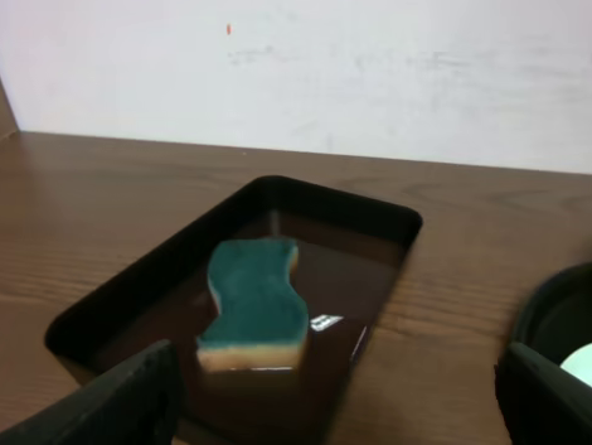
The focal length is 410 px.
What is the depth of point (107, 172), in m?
0.533
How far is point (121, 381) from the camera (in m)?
0.072
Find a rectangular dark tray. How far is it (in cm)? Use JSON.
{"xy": [355, 231], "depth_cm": 43.4}
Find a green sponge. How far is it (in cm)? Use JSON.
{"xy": [255, 337], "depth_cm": 27.4}
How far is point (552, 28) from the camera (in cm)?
50.7
